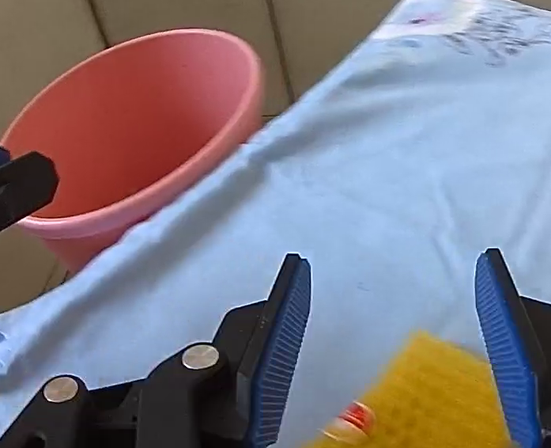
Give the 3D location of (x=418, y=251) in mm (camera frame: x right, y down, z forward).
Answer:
(67, 14, 224)

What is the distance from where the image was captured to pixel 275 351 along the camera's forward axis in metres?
0.095

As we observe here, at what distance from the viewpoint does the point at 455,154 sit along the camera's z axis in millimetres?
255

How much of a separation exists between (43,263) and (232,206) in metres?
0.708

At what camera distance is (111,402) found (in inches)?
3.33

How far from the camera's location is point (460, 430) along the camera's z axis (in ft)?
0.509

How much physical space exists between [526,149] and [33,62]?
81.1 cm

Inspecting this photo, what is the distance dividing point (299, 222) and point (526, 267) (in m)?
0.115

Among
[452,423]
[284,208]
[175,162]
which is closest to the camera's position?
[452,423]

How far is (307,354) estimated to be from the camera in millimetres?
206

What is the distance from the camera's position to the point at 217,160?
0.925ft

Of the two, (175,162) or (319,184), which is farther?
(175,162)

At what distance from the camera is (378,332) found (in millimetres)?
205

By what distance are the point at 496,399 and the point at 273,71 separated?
81.9 centimetres

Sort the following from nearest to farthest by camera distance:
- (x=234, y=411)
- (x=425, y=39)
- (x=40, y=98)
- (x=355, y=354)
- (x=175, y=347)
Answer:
(x=234, y=411) → (x=355, y=354) → (x=175, y=347) → (x=425, y=39) → (x=40, y=98)

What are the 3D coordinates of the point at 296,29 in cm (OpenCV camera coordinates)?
(2.9, -33.7, 80.7)

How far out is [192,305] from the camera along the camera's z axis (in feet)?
0.773

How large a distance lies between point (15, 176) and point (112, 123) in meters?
0.306

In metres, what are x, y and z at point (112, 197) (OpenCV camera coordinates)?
(-0.161, -0.021, 0.460)

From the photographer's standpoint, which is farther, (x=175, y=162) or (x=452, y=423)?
(x=175, y=162)

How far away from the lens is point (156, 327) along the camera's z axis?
23.1cm

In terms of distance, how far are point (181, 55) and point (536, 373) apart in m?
0.408

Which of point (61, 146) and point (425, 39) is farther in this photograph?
point (61, 146)
